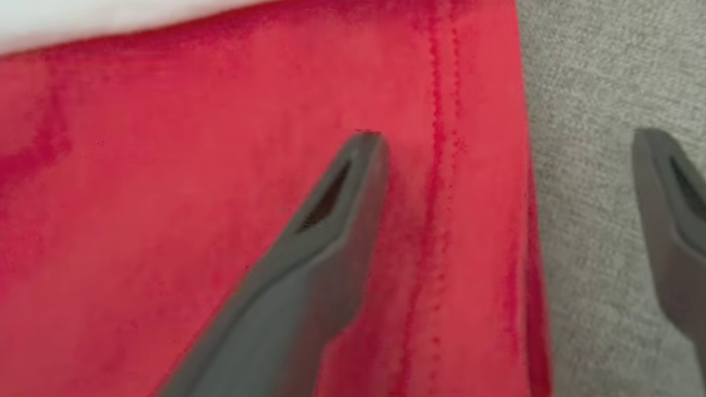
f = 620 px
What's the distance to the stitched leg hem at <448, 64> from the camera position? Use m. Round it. 0.12 meters
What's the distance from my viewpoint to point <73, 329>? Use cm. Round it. 12 centimeters
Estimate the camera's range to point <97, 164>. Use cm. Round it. 13 centimeters
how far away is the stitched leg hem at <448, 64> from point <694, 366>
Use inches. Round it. 3 inches
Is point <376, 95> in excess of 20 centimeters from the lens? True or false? false
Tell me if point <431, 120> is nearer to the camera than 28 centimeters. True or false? true
